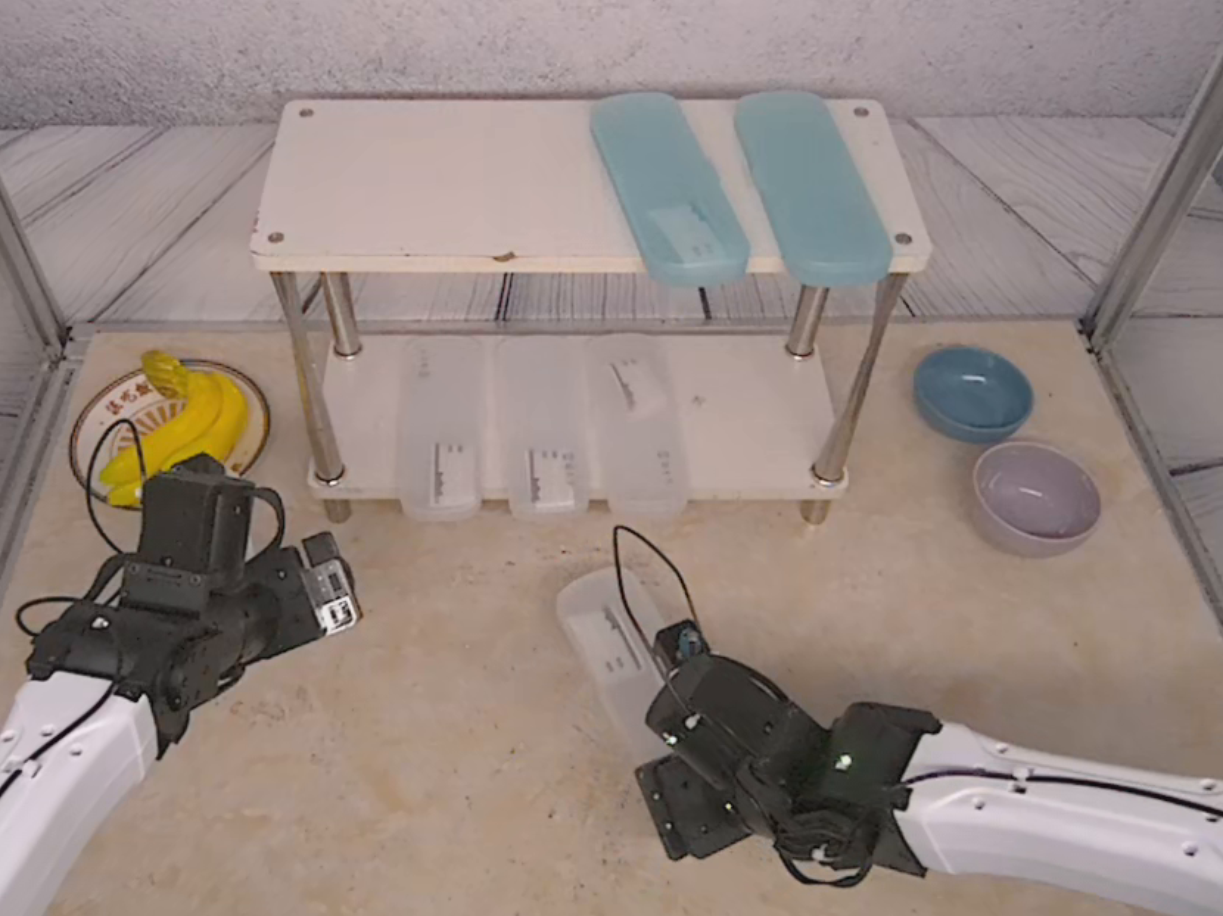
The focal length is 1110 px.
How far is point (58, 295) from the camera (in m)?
1.24
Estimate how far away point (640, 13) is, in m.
1.00
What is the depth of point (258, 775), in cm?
91.0
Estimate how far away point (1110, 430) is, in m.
1.15
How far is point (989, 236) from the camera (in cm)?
118.6
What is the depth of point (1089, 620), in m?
1.00
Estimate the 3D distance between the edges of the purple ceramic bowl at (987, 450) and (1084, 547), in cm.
11.6
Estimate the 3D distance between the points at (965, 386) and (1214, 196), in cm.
29.0
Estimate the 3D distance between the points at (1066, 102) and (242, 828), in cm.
99.1
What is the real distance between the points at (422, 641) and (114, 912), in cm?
31.8
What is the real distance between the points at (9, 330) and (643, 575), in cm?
74.1
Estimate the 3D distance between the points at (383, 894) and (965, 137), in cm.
87.7
